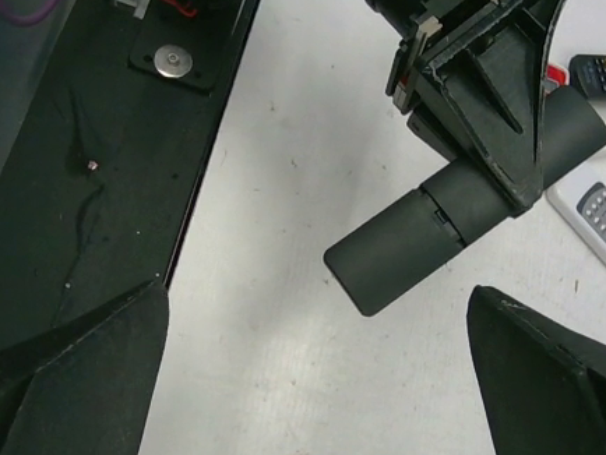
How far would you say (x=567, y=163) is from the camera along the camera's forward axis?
26.4 cm

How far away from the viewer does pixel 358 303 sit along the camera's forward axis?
25.7 centimetres

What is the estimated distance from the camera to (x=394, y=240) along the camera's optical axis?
10.08 inches

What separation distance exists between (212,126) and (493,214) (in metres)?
0.261

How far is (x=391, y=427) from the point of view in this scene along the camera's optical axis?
1.377 ft

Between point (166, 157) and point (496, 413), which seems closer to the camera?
point (496, 413)

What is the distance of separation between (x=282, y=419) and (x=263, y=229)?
0.144m

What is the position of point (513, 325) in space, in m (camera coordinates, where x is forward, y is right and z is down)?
(0.114, 0.045, 0.021)

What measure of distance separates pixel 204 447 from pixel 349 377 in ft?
0.386

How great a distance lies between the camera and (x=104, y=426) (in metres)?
0.109

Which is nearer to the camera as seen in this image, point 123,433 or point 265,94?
point 123,433

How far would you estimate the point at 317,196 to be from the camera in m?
0.455

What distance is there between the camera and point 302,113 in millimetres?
471

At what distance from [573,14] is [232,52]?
14.70 inches

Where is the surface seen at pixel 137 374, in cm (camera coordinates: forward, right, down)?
(12.9, -3.8, 3.4)

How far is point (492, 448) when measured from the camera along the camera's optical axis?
0.433 meters

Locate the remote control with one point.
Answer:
(469,212)

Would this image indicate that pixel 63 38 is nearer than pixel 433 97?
No
